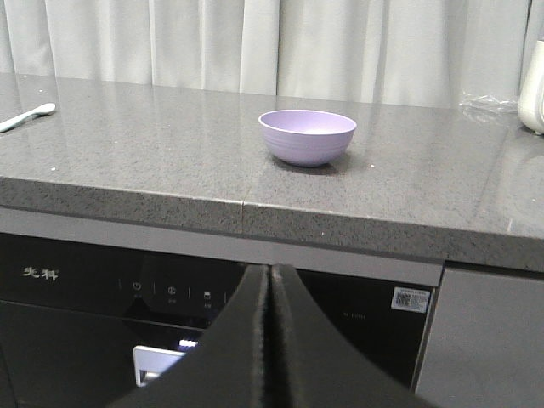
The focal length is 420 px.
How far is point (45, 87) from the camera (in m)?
0.973
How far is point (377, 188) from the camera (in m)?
0.521
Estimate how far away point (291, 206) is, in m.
0.460
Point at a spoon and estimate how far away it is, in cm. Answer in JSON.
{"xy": [48, 108], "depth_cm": 76.7}
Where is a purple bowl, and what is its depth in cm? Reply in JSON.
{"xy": [304, 138], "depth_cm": 52.4}
